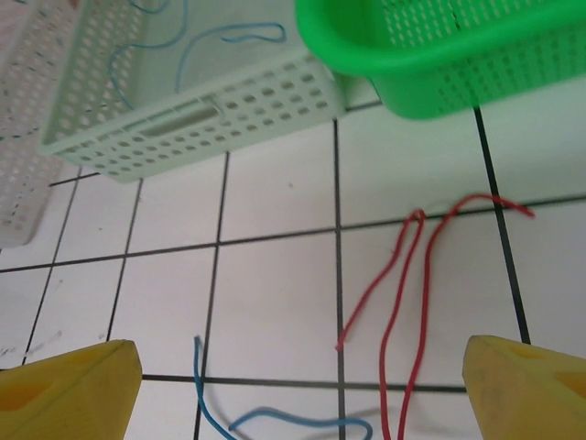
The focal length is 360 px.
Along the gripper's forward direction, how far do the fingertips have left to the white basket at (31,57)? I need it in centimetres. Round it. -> Around 34 centimetres.
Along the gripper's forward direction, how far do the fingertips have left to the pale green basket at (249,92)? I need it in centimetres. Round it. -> Around 19 centimetres.
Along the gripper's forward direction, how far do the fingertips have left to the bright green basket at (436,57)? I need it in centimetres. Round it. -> Around 11 centimetres.
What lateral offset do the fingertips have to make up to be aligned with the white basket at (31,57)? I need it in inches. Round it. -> Left: 11 inches.
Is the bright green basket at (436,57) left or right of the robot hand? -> Right.
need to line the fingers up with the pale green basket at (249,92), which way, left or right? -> Left.
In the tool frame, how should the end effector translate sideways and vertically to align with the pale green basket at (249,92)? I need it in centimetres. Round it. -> Left: 3 centimetres, then up: 4 centimetres.
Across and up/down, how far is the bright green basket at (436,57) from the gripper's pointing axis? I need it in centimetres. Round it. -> Right: 6 centimetres, then up: 7 centimetres.
